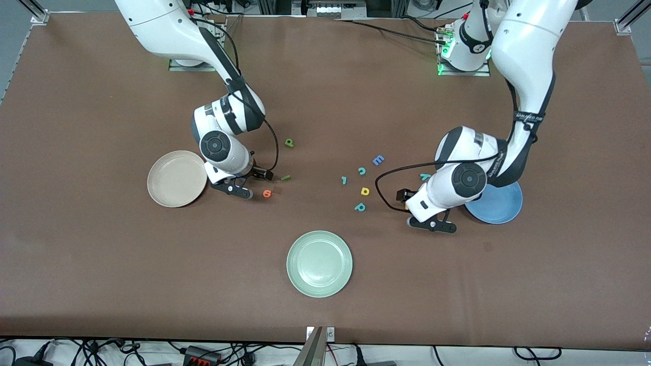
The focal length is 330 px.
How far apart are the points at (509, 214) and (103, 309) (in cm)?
128.8
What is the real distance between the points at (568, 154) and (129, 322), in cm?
151.5
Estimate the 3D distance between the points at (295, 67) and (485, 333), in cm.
109.2
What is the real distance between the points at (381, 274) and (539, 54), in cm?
69.8
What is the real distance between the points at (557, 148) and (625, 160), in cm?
22.6
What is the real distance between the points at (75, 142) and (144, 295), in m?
0.611
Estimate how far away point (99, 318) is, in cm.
97.6
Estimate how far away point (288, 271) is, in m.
1.014
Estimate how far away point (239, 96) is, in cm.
79.2
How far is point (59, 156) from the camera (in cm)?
114.8
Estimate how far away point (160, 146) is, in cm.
116.2
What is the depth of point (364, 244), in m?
1.051
